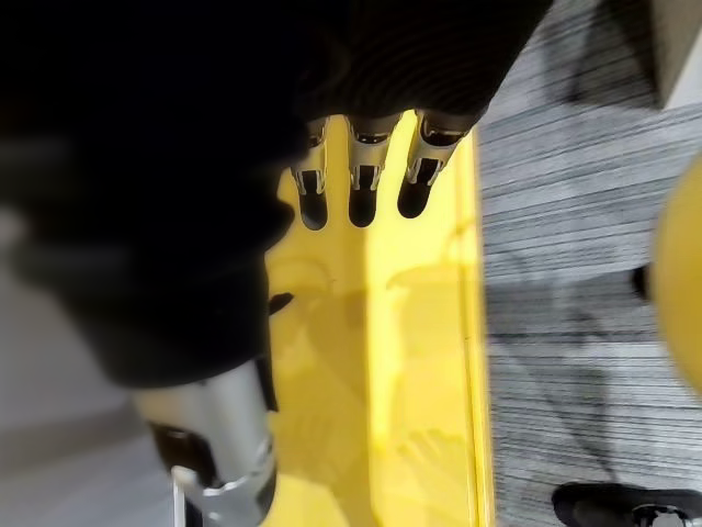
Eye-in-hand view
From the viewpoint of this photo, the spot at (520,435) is 554 millimeters away.
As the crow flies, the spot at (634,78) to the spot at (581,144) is 108 millimeters.
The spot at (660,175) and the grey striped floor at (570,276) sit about 175 millimeters from each other.
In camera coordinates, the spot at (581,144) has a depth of 505 millimeters.
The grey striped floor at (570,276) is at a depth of 522 millimeters.
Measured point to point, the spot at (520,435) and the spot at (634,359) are 206 millimeters apart.
